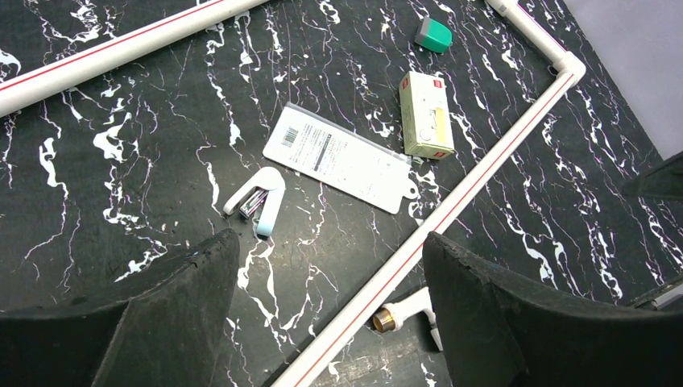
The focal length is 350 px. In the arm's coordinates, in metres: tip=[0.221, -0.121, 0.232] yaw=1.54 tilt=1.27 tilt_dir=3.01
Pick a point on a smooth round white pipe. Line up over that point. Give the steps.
Smooth round white pipe: pixel (26, 89)
Going straight down, the gripper lands at: (266, 294)
Error right in the picture: about -0.242 m
Error up in the picture: about 0.179 m
Picture right, in the arm's axes = (cos(yaw), sin(yaw)) = (cos(1.54), sin(1.54)) = (0.031, 1.000)
Picture up, in the arm's axes = (-sin(yaw), cos(yaw)) = (-1.000, 0.031)
Move = error right * picture right + error up * picture up = -0.242 * (0.031, 1.000) + 0.179 * (-1.000, 0.031) = (-0.187, -0.236) m
Goal = tip + move = (0.221, -0.121) + (-0.187, -0.236) = (0.034, -0.357) m
Length of the move = sqrt((-0.187)^2 + (-0.236)^2) = 0.301 m
Already lined up (within 0.02 m)? 0.301 >= 0.02, so no
